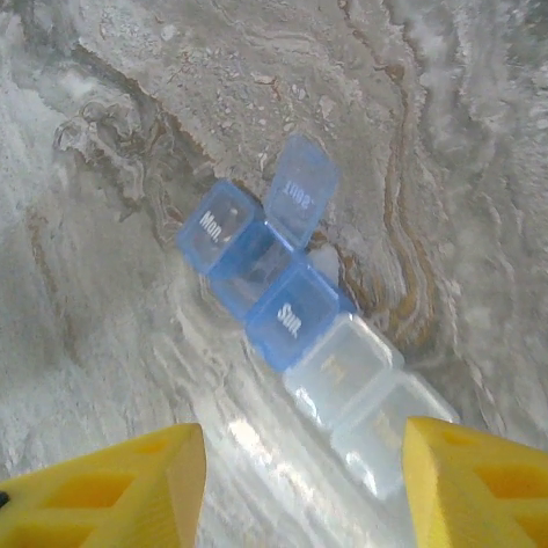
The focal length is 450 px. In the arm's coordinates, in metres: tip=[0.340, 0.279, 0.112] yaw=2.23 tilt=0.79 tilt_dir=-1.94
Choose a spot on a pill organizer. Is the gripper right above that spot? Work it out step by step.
Pill organizer: pixel (344, 379)
Where the gripper would land: (399, 409)
Offset right in the image ~ -0.018 m
Offset up in the image ~ 0.010 m
Image right, in the arm's axes = (cos(yaw), sin(yaw)) = (cos(2.23), sin(2.23)) = (-0.612, 0.790)
Image up, in the arm's axes = (-sin(yaw), cos(yaw)) = (-0.790, -0.612)
Move = offset right * image right + offset up * image up = -0.018 * (-0.612, 0.790) + 0.010 * (-0.790, -0.612) = (0.003, -0.020) m
New position = tip + move = (0.340, 0.279) + (0.003, -0.020) = (0.343, 0.259) m
Distance to move = sqrt(0.003**2 + (-0.020)**2) = 0.02022 m
Lined up (within 0.02 m)? 0.02022 >= 0.02, so no
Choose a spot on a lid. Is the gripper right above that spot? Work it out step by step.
Lid: pixel (305, 180)
Where the gripper would land: (399, 409)
Offset right in the image ~ -0.036 m
Offset up in the image ~ 0.095 m
Image right, in the arm's axes = (cos(yaw), sin(yaw)) = (cos(2.23), sin(2.23)) = (-0.612, 0.790)
Image up, in the arm's axes = (-sin(yaw), cos(yaw)) = (-0.790, -0.612)
Move = offset right * image right + offset up * image up = -0.036 * (-0.612, 0.790) + 0.095 * (-0.790, -0.612) = (-0.053, -0.087) m
New position = tip + move = (0.340, 0.279) + (-0.053, -0.087) = (0.287, 0.192) m
Distance to move = sqrt((-0.053)**2 + (-0.087)**2) = 0.102 m
Lined up (within 0.02 m)? 0.102 >= 0.02, so no
